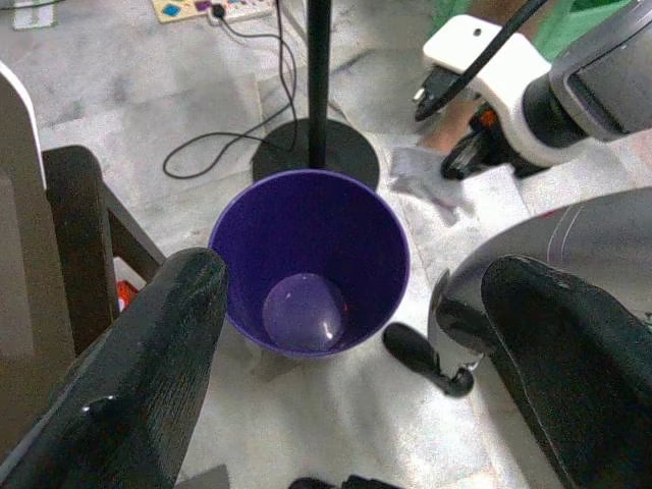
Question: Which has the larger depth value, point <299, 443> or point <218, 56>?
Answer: point <218, 56>

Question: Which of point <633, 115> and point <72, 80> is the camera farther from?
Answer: point <72, 80>

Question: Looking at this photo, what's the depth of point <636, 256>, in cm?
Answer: 24.3

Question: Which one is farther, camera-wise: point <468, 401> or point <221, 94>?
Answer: point <221, 94>

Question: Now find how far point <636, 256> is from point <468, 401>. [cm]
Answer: 61.1

